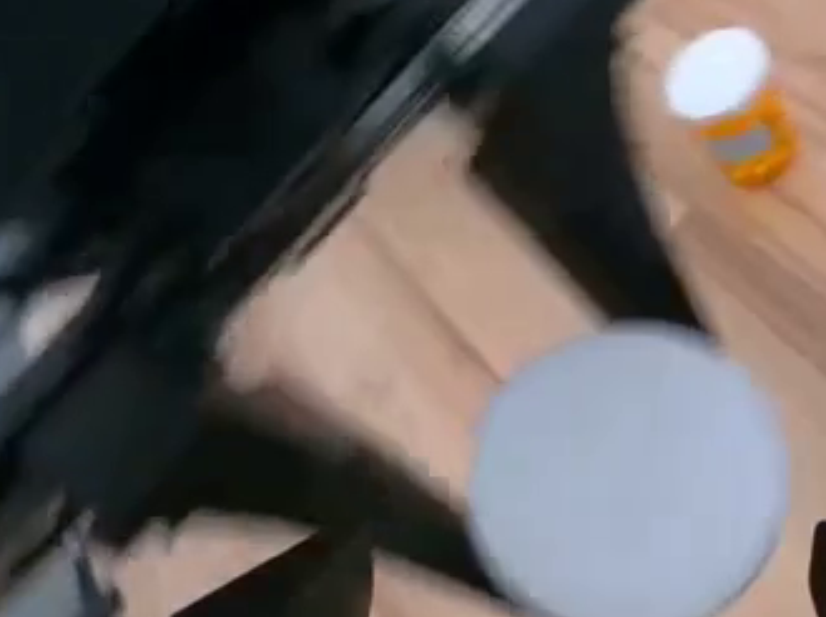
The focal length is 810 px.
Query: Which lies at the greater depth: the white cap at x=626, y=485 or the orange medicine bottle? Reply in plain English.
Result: the orange medicine bottle
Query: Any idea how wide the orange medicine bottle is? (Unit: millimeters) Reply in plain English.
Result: About 39 mm, judging by the image.
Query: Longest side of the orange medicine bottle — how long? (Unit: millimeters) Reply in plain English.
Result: About 73 mm, I think.
